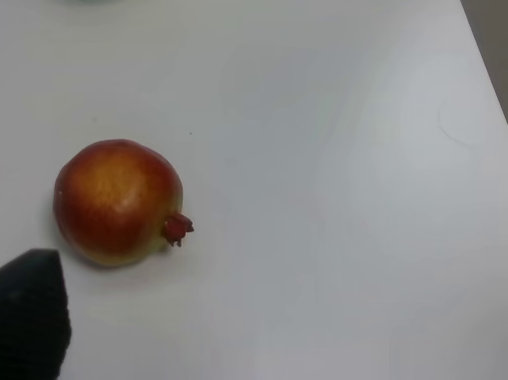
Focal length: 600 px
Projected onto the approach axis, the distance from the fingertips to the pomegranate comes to 201 millimeters.
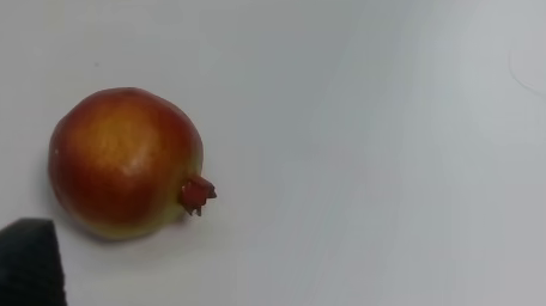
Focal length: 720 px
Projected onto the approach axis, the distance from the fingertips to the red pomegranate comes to 202 millimeters.
